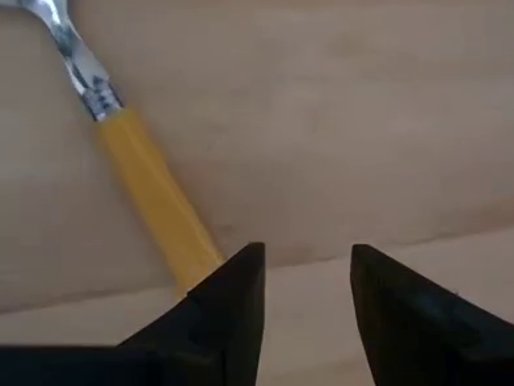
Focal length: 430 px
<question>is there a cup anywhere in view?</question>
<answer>no, there isn't</answer>
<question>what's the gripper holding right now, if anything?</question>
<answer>nothing, it looks empty</answer>
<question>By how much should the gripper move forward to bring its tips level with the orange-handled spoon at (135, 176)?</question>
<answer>Approximately 0.040 m.</answer>
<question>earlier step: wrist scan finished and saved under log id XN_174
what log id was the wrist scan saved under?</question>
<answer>the wrist scan was saved under log id XN_174.</answer>
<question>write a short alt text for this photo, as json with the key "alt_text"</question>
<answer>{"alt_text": "a metal utensil with a yellow-orange handle on a wooden surface, with dark gripper fingers in front"}</answer>
